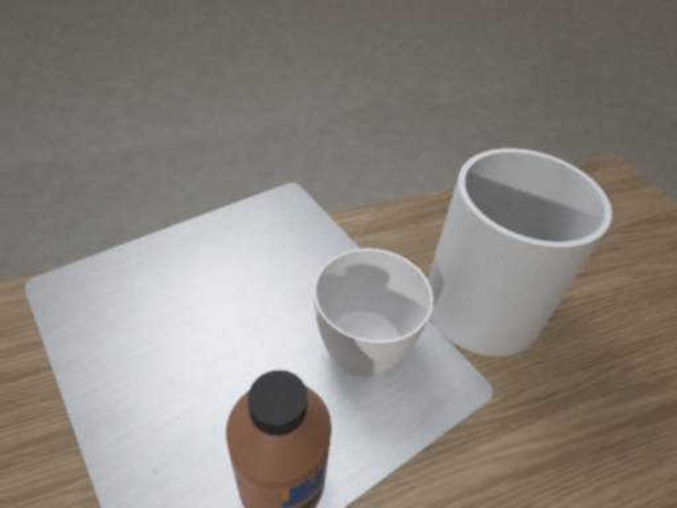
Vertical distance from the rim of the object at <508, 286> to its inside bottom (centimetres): 13.0
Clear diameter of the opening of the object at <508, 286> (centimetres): 9.9
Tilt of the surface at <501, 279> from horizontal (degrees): 90
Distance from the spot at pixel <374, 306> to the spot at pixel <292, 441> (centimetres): 18.7
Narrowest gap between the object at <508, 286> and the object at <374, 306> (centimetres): 2.3
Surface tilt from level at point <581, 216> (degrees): 90
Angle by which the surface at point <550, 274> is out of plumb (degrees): 0
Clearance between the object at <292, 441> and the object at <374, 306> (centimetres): 5.1
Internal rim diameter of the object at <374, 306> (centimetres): 8.4
